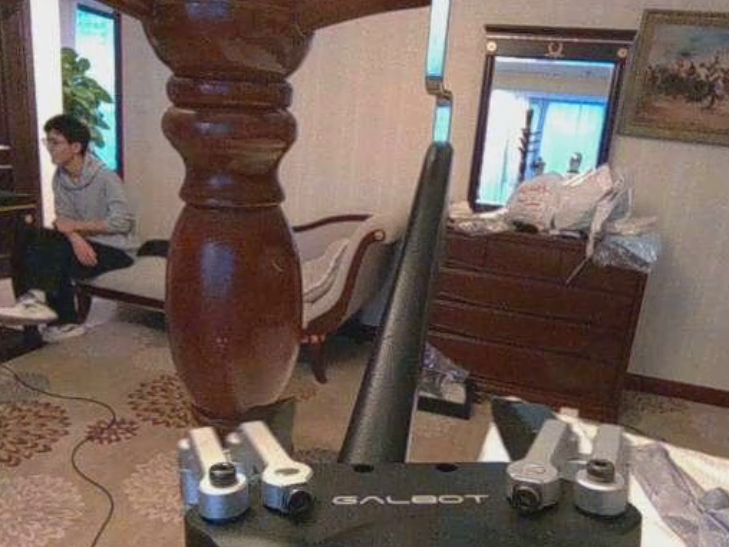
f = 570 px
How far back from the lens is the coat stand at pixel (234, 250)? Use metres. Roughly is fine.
0.3 m
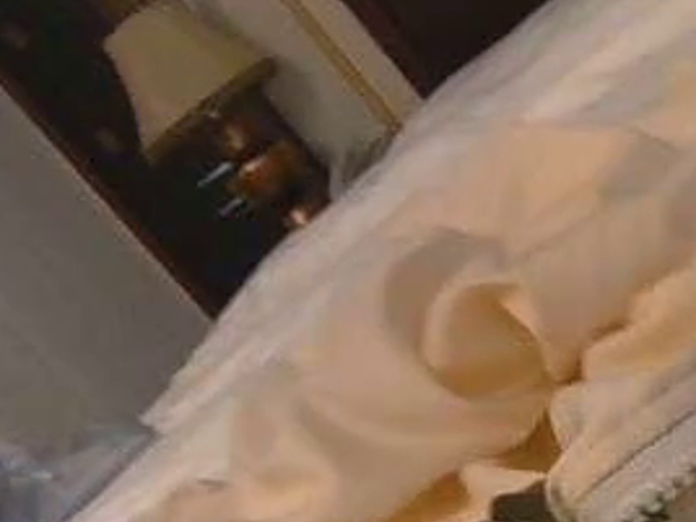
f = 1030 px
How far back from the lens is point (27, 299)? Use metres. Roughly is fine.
3.9 m
